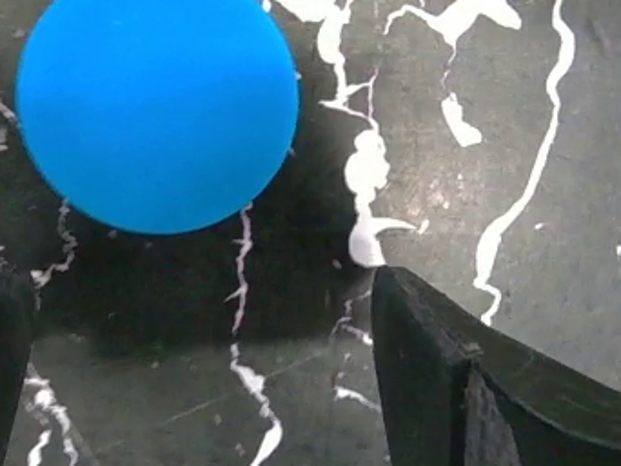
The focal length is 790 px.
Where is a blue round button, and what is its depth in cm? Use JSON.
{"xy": [160, 100], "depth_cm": 13.9}
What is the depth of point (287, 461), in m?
0.175
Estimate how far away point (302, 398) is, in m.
0.170
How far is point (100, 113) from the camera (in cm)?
13.9
